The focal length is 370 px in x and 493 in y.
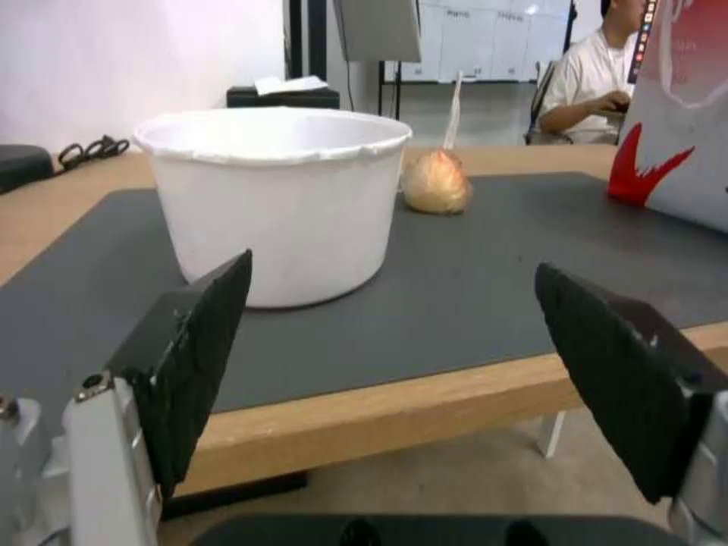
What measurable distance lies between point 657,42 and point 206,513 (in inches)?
48.41

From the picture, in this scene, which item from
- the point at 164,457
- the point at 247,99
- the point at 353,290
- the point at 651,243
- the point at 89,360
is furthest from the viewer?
the point at 247,99

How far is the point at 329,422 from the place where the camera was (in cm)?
21.2

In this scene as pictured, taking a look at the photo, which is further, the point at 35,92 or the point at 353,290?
the point at 35,92

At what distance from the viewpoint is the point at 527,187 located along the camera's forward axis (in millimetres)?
604

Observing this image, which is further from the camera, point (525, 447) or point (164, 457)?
point (525, 447)

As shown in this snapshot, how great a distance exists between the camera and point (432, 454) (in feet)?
3.945

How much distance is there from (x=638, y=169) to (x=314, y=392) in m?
0.536

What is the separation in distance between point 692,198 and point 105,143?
0.933m

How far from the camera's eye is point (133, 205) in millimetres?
461

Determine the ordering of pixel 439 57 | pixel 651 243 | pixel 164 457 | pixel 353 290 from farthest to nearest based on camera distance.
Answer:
pixel 439 57 > pixel 651 243 > pixel 353 290 > pixel 164 457

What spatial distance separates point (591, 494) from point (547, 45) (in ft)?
9.382

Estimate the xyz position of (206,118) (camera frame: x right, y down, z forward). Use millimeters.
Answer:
(-168, -123, 383)

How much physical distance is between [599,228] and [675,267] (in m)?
0.092

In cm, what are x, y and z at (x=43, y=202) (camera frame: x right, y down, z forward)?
(-41.9, -7.0, 46.7)

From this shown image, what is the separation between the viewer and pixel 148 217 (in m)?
0.435

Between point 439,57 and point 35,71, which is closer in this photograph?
point 35,71

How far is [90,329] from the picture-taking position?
259 mm

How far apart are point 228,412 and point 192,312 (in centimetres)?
13.3

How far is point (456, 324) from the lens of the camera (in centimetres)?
29.2

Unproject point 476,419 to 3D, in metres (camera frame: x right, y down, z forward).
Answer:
(0.072, 0.071, 0.239)

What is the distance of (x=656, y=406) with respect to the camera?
0.261 feet

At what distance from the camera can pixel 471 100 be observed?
10.379 ft
